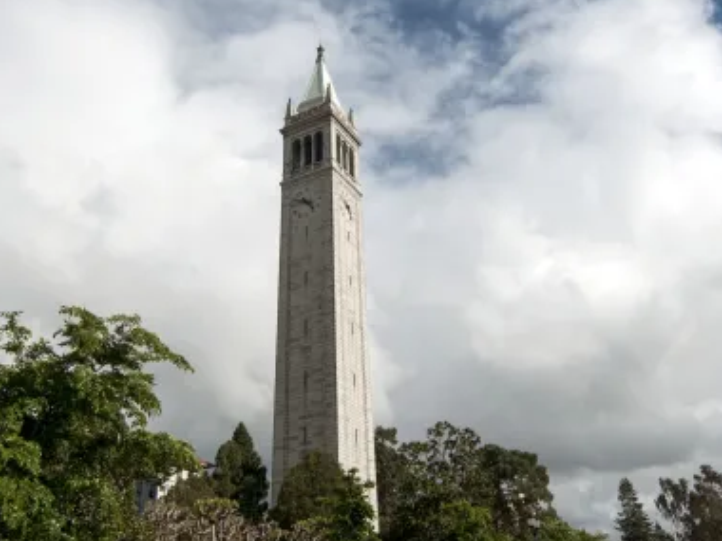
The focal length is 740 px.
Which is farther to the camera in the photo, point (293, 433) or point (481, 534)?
point (293, 433)

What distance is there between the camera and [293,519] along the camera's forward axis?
5106 cm

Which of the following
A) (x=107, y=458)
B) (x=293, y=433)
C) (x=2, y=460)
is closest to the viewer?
(x=2, y=460)

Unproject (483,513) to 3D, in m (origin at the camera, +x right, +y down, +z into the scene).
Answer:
(6.51, 12.95, 39.51)

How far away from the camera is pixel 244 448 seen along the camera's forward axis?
224 feet

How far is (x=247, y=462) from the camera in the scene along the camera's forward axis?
6726 centimetres

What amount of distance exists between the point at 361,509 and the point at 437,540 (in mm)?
5250

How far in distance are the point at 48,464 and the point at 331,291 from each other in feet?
173

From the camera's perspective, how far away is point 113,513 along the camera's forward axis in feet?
60.6

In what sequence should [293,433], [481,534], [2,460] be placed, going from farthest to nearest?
[293,433]
[481,534]
[2,460]

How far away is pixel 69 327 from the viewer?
18154 millimetres

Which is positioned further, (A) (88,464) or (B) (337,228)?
(B) (337,228)

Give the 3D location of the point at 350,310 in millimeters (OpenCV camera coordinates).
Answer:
(-1047, 3895, 72069)

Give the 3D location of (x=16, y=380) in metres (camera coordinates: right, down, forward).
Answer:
(-8.13, 2.60, 17.30)

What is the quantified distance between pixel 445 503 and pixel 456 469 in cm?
494

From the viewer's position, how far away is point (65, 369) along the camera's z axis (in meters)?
17.9

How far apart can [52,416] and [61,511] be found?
2258 mm

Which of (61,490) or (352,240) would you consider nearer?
(61,490)

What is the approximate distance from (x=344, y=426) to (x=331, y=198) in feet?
75.1

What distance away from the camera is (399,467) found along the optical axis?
50107 millimetres

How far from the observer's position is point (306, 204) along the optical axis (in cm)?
7547

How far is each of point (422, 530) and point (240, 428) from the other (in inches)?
1392

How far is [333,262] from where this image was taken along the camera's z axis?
70.9 meters
